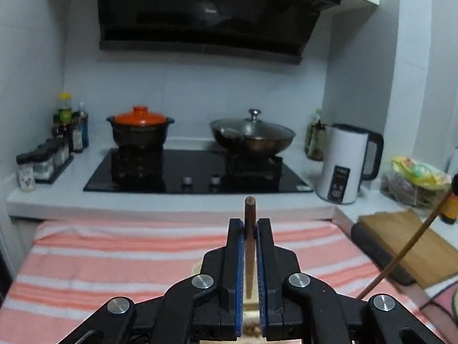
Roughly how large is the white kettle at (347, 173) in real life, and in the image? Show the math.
Physical size ≈ 24.8 cm
Opposite edges: (342, 203), (357, 126)
Apparent size = √((357 - 342)² + (203 - 126)²) = 78 px
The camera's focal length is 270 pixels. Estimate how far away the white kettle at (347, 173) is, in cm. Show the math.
Depth = focal length × physical size / apparent size = 270 × 24.8 / 78 = 85.8 cm
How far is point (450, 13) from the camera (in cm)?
71.8
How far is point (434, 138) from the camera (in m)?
0.88
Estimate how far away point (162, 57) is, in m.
1.11
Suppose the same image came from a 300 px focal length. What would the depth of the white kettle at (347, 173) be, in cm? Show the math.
Depth = focal length × physical size / apparent size = 300 × 24.8 / 78 = 95.4 cm
